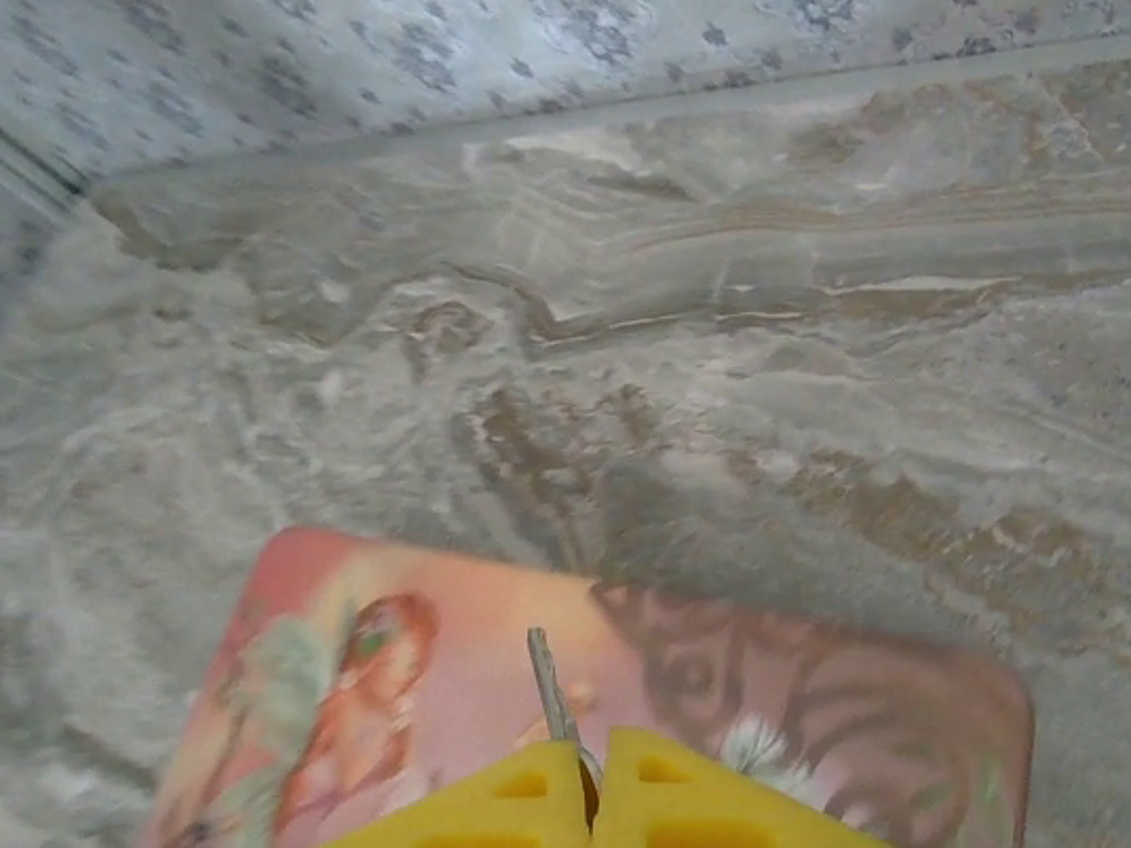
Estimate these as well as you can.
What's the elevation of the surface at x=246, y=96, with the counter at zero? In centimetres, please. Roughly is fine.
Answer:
about 3 centimeters
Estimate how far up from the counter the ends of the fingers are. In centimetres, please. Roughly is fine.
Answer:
about 20 centimeters
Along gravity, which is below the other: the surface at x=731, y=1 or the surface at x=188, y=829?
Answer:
the surface at x=731, y=1
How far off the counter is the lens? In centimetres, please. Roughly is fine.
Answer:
about 29 centimeters
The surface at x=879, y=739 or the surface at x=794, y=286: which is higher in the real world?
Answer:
the surface at x=879, y=739
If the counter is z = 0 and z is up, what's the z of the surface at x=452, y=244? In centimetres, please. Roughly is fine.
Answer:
about 0 centimeters
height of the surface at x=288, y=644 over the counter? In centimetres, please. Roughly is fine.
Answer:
about 9 centimeters
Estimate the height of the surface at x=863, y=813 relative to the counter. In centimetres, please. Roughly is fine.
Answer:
about 9 centimeters
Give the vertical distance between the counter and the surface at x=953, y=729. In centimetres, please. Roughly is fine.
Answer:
about 9 centimeters
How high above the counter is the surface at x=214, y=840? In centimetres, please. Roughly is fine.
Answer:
about 8 centimeters
